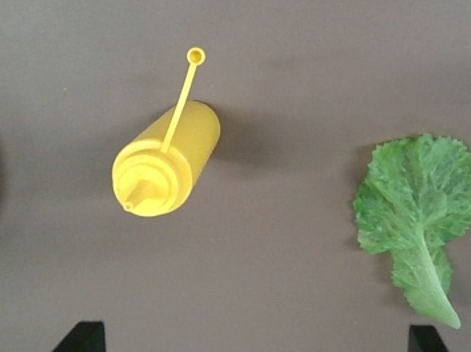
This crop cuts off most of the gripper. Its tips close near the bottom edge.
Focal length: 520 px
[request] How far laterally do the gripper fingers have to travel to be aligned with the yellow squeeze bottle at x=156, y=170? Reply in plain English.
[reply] Roughly 66 mm left for the yellow squeeze bottle at x=156, y=170.
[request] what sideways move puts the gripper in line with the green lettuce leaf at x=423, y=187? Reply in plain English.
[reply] From here, 122 mm right.
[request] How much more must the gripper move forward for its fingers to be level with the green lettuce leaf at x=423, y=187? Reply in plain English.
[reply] Estimated 274 mm.
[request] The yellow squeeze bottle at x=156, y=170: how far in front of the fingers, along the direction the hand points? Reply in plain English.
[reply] About 133 mm.
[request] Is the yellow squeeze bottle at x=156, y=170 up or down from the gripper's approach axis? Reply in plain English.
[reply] In gripper coordinates, pointing straight at the yellow squeeze bottle at x=156, y=170 requires the gripper to move up.
